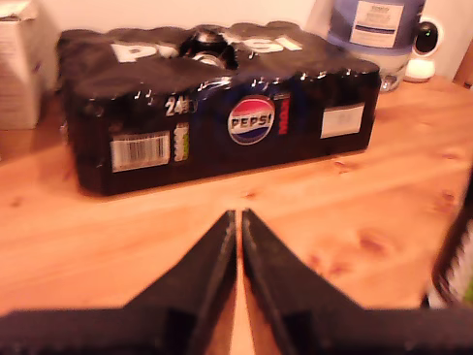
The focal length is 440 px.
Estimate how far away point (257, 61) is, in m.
0.560
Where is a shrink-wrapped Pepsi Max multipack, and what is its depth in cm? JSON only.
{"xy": [218, 108], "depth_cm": 48.8}
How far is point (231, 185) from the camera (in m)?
0.520
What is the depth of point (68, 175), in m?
0.520
